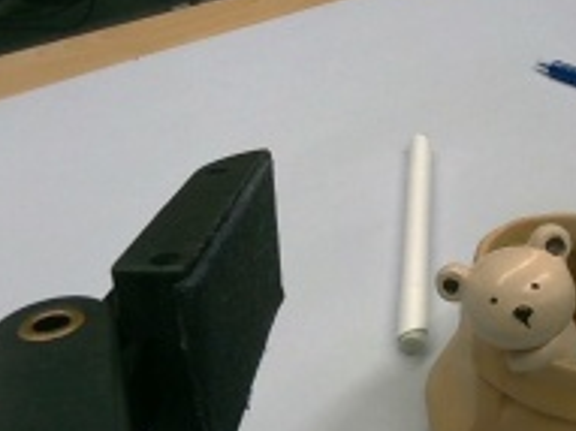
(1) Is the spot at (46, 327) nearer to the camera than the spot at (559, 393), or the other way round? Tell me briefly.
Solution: The nearer one is the spot at (46, 327).
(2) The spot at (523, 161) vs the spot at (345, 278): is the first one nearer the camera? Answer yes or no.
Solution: no
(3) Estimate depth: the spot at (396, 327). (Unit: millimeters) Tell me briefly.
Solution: Estimated at 272 millimetres.
